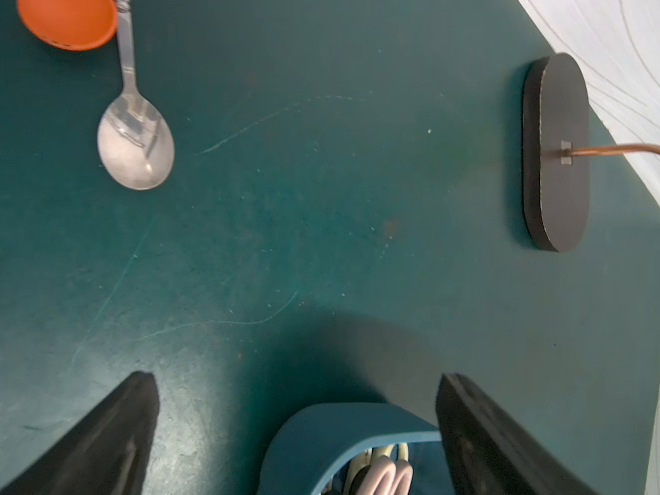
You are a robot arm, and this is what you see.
**Question:** Does the orange spoon near 66,6 lie left or right of the jaws?
**Answer:** Left.

**Question:** To aim the TCP right at the orange spoon near 66,6, is that up or down in the image?
**Answer:** Up.

